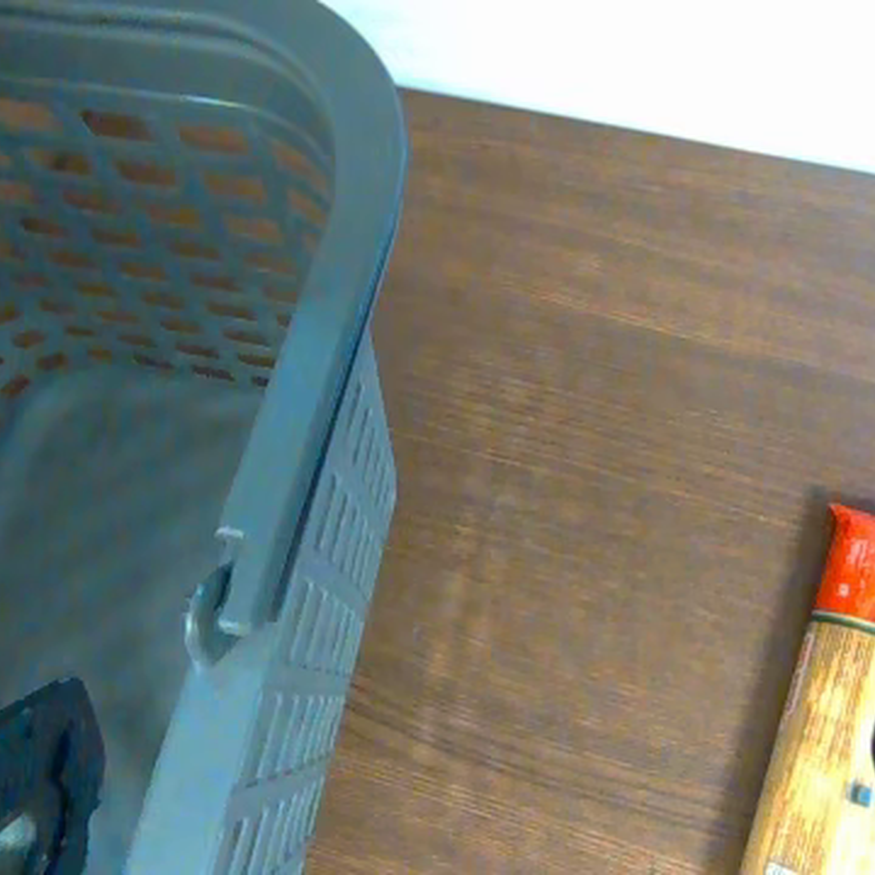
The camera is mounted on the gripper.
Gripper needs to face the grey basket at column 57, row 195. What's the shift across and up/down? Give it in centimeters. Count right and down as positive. -17.7, -2.2
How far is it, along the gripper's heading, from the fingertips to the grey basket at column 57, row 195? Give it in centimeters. 25.5
